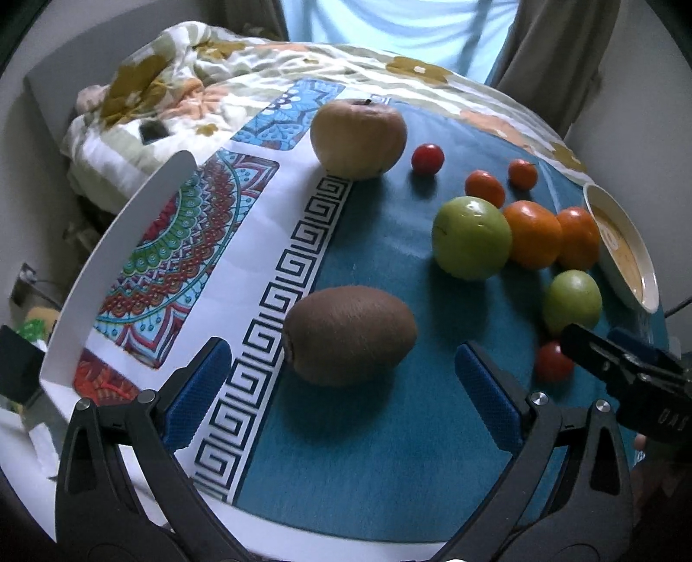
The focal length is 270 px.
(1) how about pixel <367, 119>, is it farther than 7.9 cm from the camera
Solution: yes
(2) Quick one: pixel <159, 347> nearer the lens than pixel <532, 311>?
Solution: yes
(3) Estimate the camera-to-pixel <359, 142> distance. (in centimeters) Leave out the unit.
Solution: 16.6
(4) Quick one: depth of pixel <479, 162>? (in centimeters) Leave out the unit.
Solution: 25.1
